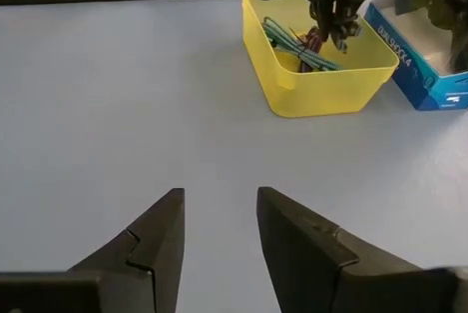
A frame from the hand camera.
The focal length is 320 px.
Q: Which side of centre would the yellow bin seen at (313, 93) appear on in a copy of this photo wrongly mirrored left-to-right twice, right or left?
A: right
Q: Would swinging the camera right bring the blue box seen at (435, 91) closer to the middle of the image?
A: yes
